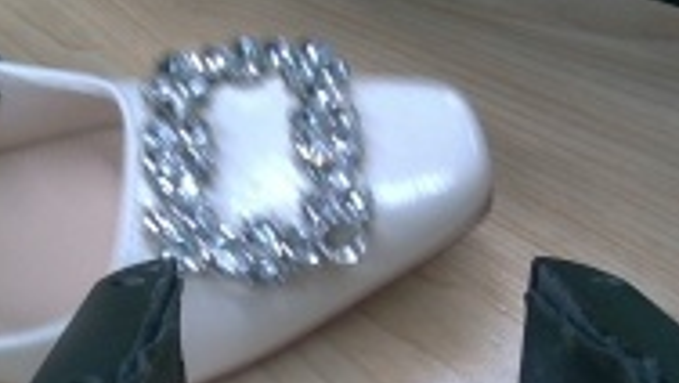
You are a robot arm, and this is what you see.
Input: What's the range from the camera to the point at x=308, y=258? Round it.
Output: 15 cm
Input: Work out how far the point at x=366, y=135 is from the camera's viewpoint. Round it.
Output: 16 cm
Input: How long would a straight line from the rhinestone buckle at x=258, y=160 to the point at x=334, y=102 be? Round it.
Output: 2 cm
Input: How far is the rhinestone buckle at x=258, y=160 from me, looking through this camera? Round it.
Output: 16 cm
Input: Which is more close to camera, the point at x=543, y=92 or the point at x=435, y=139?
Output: the point at x=435, y=139
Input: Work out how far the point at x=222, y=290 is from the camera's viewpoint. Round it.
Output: 15 cm
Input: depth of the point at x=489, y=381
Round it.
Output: 16 cm
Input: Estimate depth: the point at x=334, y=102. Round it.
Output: 17 cm
